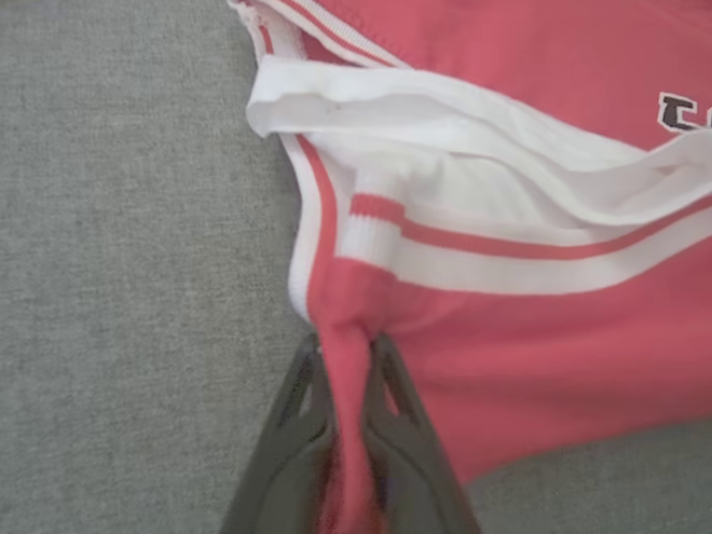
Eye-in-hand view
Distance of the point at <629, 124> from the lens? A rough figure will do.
From the viewpoint of this photo, the point at <629, 124> is 20 cm away.
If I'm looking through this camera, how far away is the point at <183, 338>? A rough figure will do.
Measured from the camera, the point at <183, 338> is 13 cm away.
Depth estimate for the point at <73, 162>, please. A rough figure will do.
The camera sees the point at <73, 162> at a depth of 14 cm.
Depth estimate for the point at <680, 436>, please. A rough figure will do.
Along the camera's viewing axis, the point at <680, 436> is 16 cm out.
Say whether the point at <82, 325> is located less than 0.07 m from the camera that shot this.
No
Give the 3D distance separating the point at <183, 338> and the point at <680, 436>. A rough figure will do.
The Euclidean distance from the point at <183, 338> to the point at <680, 436> measures 15 cm.
